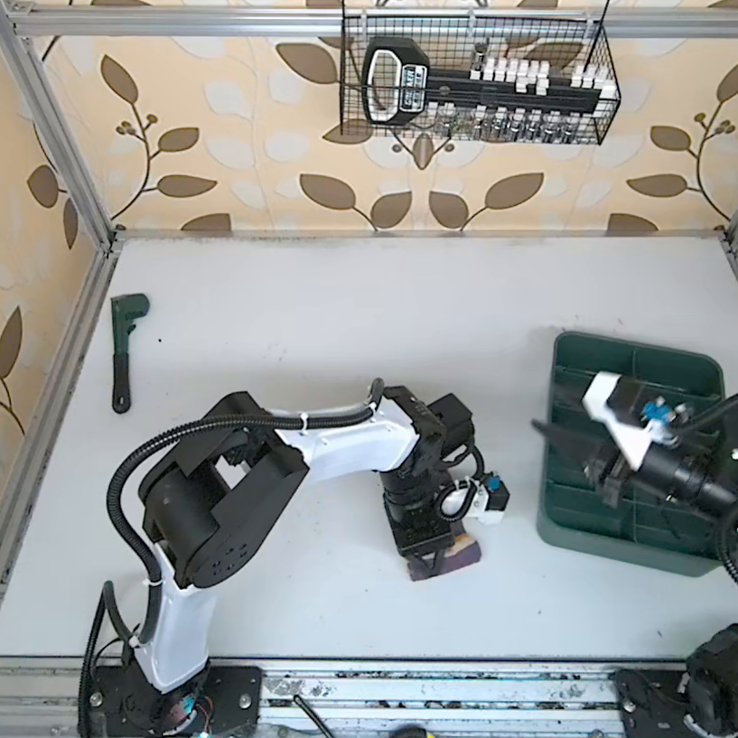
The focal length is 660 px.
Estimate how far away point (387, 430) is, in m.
0.630
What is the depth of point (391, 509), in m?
0.771
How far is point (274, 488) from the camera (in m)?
0.530
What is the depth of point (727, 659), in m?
0.657
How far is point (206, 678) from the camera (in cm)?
66.9
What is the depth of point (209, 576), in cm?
50.1
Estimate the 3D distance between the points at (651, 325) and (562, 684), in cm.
57.2
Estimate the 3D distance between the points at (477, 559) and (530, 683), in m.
0.145
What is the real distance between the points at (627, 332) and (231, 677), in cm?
76.9
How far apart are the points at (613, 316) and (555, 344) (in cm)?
18.8
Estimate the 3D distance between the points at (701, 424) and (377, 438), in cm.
27.5
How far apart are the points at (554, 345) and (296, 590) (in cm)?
49.9
